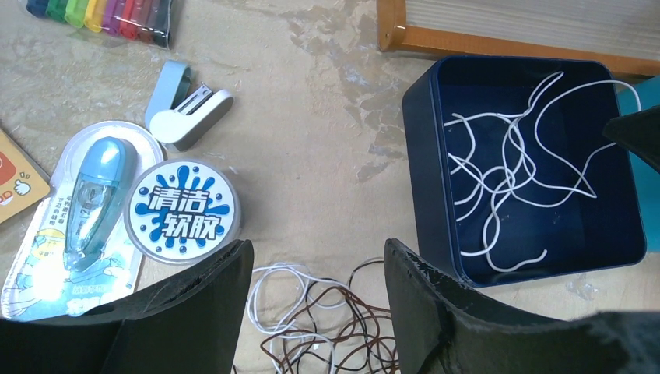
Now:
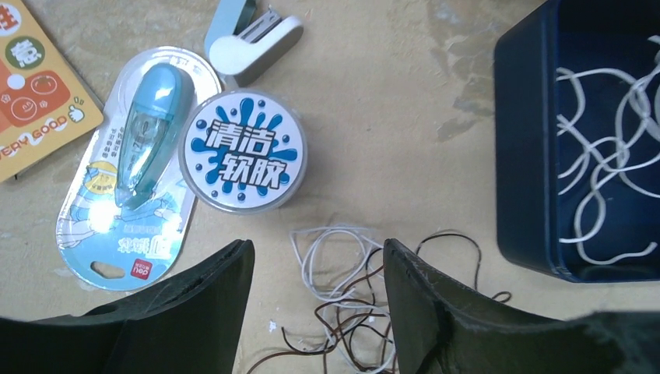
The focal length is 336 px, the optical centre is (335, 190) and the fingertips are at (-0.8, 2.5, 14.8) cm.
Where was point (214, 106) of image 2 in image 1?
[154, 174]
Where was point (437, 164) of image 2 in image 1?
[359, 202]
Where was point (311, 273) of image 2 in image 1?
[256, 311]
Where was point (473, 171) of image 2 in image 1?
[391, 204]
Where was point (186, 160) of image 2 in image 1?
[131, 222]
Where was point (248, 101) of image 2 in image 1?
[184, 168]
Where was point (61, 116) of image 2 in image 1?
[7, 191]
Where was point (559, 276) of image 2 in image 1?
[465, 283]
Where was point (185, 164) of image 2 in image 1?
[130, 225]
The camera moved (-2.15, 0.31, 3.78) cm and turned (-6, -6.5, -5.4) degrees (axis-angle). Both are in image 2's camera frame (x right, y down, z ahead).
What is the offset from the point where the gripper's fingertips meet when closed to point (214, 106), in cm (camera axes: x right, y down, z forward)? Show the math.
Same point in image 1: (154, 174)
Lens distortion: small
Corrected for the turn = (154, 174) rotated by (6, 6.5, 5.4) degrees = (202, 126)
Parallax in y = 126 - 106 = 20 px
Pixels from centre = 126 - 190 = -64 px
Depth = (focal length * move down - pixels from centre * move ahead) / parallax = (336 * 0.31 - (-64) * 3.78) / 20 = (104.16 - (-241.92)) / 20 = 346.08 / 20 = 17.3 cm
Right of the camera = (x - centre x) * depth / focal length = (214 - 335) * 17.3 / 336 = -6.2 cm
Down from the camera = (y - centre y) * depth / focal length = (106 - 190) * 17.3 / 336 = -4.3 cm
Offset = (right, down, depth) - fingertips = (-6.2, -4.3, 17.3) - (-0.8, 2.5, 14.8) = (-5.4, -6.8, 2.5) cm
Is that point where the fingertips would close? no
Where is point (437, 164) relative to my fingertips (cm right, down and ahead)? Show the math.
Same point in image 1: (359, 202)
Lens distortion: small
Corrected for the turn = (359, 202) rotated by (6, 6.5, 5.4) degrees = (398, 171)
Parallax in x = 398 - 437 = -39 px
Pixels from centre = 398 - 335 = 63 px
Depth = (focal length * move right - pixels from centre * move ahead) / parallax = (336 * (-2.15) - 63 * 3.78) / (-39) = (-722.4 - 238.14) / (-39) = -960.54 / (-39) = 24.6 cm
Right of the camera = (x - centre x) * depth / focal length = (437 - 335) * 24.6 / 336 = 7.5 cm
Down from the camera = (y - centre y) * depth / focal length = (164 - 190) * 24.6 / 336 = -1.9 cm
Offset = (right, down, depth) - fingertips = (7.5, -1.9, 24.6) - (-0.8, 2.5, 14.8) = (8.3, -4.4, 9.8) cm
Is that point where the fingertips would close? no
